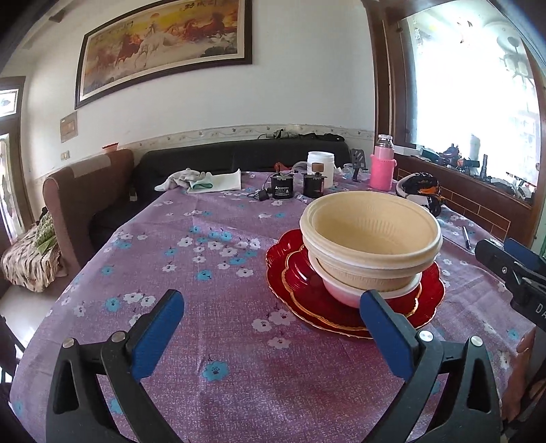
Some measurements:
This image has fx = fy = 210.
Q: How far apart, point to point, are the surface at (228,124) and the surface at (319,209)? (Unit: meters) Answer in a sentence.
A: It's about 1.70 meters.
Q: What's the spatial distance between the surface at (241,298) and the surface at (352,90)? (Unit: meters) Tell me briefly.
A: Roughly 2.10 meters.
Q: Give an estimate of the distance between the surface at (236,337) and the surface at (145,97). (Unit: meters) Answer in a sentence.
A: I'd say 2.07 meters.
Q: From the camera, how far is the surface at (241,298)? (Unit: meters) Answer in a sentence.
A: I'd estimate 0.23 meters.
